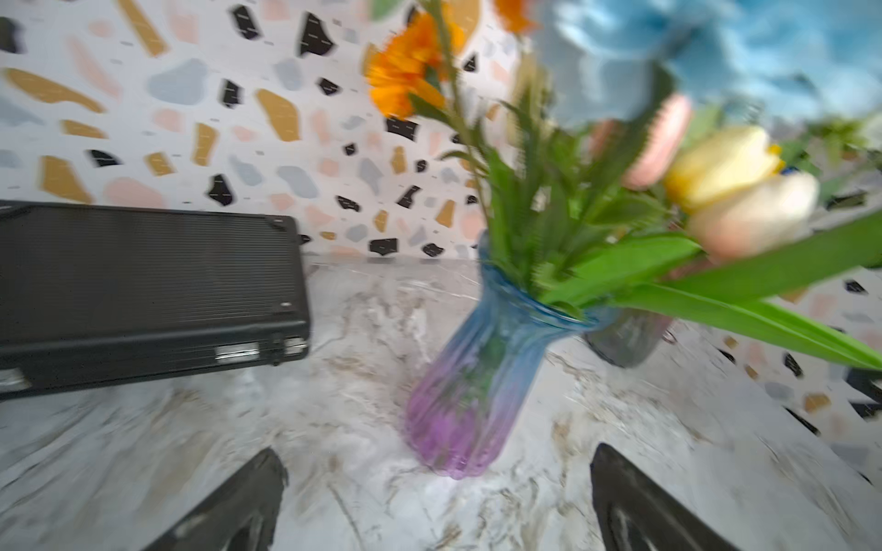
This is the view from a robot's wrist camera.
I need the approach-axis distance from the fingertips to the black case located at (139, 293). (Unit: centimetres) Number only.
19.7

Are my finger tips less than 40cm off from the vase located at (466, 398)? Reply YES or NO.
YES

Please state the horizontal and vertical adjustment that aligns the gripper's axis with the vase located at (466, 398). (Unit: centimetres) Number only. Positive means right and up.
(2.6, -10.6)

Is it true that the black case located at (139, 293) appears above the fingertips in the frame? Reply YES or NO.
YES

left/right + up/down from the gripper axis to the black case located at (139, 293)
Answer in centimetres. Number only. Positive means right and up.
(-28.3, -5.0)

